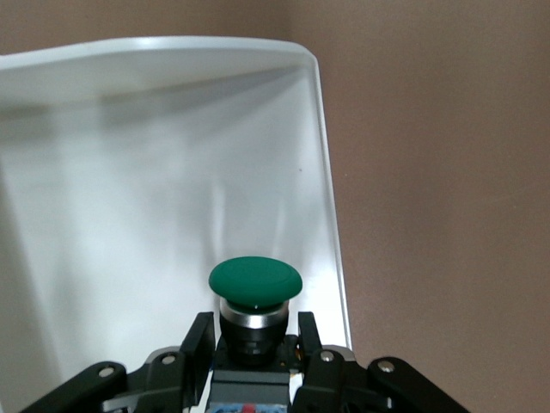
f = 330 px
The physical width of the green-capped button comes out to thirty-six millimetres.
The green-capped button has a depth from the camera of one hundred twenty-nine millimetres.
